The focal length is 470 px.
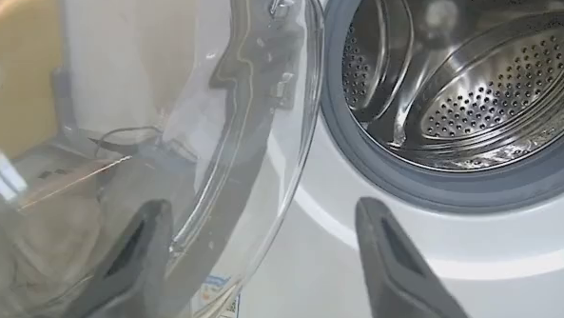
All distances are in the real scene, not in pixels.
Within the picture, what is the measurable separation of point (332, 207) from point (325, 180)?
0.122 ft

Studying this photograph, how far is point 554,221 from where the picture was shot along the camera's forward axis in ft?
1.725

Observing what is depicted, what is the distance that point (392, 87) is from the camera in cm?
88.1

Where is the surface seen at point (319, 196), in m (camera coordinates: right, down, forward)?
(0.045, 0.047, 0.573)

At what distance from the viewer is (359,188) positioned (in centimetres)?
55.6

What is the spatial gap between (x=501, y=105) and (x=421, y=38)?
0.591ft

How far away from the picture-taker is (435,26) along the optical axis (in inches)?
32.42

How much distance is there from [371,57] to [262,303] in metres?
0.485

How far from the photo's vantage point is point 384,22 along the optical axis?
32.63 inches

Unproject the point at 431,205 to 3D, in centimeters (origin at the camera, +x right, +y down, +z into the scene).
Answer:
(17.7, 5.6, 55.1)

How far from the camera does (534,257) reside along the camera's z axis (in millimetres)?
544

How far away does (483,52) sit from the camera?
32.09 inches

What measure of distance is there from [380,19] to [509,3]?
8.14 inches

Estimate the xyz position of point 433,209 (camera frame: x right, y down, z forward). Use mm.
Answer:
(180, 62, 554)

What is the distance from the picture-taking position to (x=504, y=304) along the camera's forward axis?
562mm

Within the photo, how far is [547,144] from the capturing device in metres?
0.541
